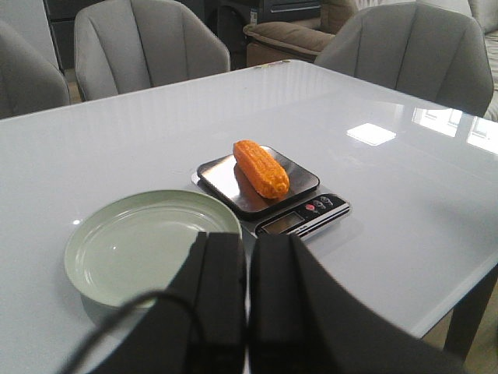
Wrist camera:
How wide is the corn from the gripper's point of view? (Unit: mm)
44
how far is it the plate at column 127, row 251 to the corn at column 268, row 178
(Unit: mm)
191
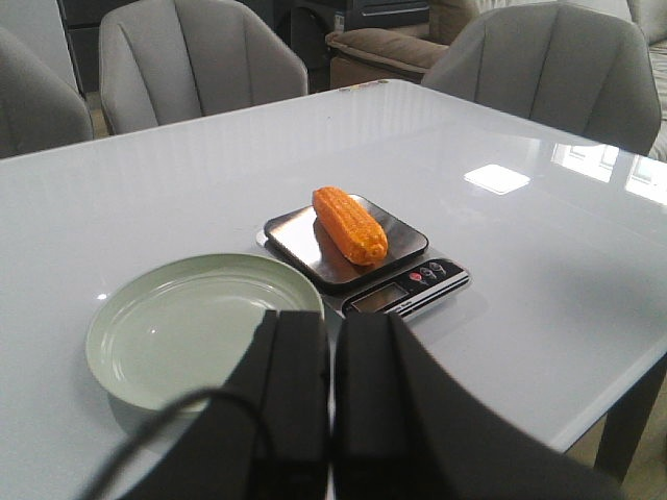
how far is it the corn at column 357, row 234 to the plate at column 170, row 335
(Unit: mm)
192
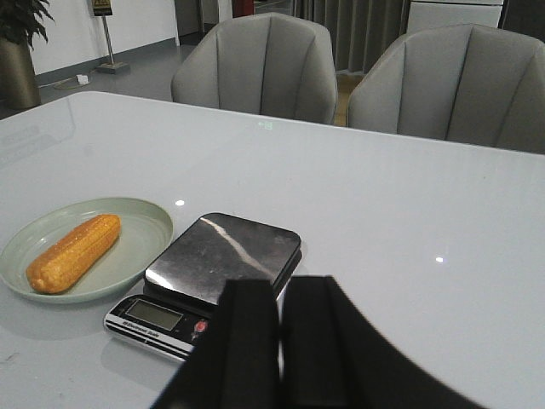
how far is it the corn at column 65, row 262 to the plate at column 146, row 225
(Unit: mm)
127
